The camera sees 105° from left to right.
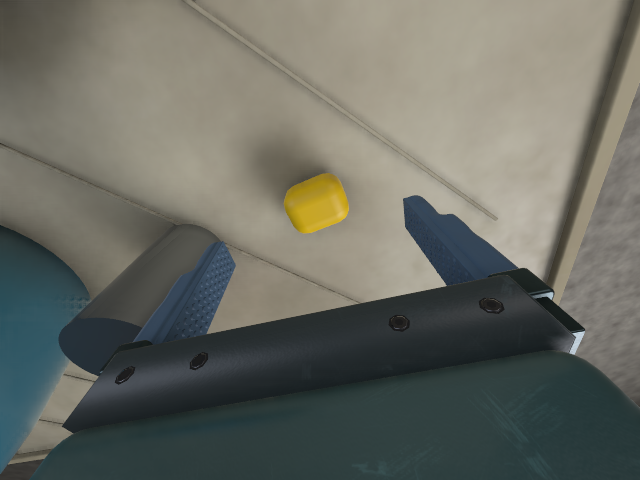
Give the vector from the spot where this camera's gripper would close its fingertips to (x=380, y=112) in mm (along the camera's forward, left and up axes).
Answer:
(14, -45, 82)

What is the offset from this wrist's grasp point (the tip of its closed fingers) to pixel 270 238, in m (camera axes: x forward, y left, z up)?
(0.061, 0.039, -0.003)

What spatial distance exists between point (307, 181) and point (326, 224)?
0.109 ft

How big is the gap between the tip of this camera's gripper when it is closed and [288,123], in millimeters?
79

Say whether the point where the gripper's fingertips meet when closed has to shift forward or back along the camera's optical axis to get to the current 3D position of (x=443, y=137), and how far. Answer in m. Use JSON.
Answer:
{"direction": "forward", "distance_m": 0.023}

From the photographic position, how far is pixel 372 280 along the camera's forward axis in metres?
0.242

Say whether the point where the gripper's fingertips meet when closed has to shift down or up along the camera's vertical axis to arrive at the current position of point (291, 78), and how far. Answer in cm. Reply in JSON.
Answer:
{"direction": "up", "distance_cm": 9.8}

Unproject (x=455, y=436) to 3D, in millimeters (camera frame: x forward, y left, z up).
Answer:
(37, -21, -30)

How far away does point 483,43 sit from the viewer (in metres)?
0.149

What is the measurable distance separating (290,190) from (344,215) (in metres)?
0.042

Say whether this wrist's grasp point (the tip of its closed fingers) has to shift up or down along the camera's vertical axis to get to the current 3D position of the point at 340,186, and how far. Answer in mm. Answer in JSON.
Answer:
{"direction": "up", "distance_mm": 32}

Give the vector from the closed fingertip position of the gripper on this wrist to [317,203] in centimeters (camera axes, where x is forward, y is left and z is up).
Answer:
(1.1, -0.2, 2.0)

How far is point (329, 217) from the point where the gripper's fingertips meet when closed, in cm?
2.3

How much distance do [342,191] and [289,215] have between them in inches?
1.58

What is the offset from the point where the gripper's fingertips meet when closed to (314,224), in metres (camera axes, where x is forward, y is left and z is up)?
(0.019, 0.000, 0.007)

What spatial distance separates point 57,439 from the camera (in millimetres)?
389

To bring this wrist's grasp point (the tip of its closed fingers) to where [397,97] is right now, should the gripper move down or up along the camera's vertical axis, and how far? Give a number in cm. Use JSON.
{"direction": "up", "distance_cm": 9.0}

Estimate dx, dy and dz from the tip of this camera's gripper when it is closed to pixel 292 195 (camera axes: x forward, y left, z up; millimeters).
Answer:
(14, 15, 26)

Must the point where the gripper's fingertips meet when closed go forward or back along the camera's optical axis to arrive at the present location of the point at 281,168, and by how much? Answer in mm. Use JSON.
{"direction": "forward", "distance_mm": 31}

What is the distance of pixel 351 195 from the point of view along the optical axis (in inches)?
7.72
